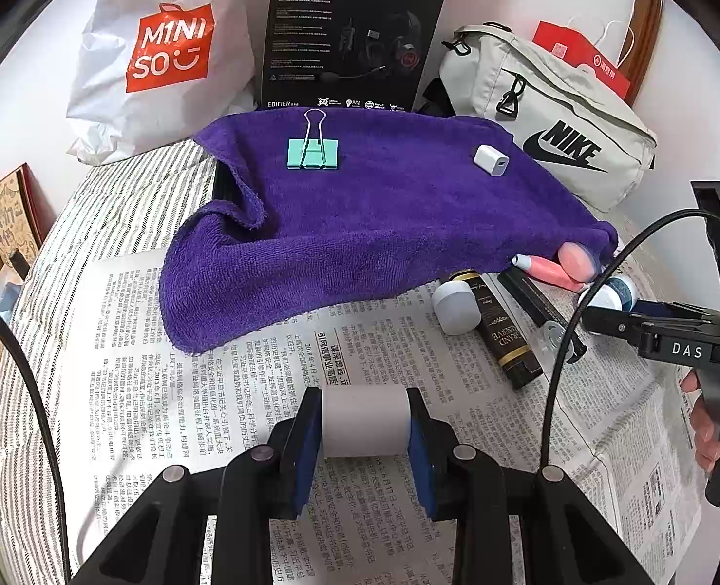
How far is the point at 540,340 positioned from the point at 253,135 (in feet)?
0.94

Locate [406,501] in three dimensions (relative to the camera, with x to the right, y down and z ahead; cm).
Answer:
(1.9, 8.2, 9.6)

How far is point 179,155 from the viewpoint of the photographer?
0.808ft

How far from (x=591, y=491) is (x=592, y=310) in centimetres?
12.2

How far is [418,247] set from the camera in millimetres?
150

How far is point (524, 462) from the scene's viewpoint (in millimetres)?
110

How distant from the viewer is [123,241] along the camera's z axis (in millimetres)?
166

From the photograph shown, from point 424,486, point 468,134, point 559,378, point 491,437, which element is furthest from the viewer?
point 468,134

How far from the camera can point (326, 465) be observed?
10.3cm

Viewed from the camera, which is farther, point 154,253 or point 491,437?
point 154,253

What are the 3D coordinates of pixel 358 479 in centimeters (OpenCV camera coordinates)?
(-0.1, 7.3, 10.1)

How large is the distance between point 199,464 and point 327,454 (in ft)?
0.18

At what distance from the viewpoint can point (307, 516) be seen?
0.09 metres

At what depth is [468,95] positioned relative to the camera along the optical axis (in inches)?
13.31

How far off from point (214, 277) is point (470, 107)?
406 mm

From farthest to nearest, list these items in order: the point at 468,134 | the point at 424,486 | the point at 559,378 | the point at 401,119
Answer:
the point at 468,134 → the point at 401,119 → the point at 559,378 → the point at 424,486

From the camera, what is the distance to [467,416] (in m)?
0.13

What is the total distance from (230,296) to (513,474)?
0.13m

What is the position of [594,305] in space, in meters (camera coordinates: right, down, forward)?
(0.168, 0.005, 0.166)

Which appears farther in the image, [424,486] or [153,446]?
[153,446]

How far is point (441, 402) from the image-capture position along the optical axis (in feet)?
0.42

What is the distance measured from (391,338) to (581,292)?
0.588 ft

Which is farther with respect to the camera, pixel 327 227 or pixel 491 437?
pixel 327 227
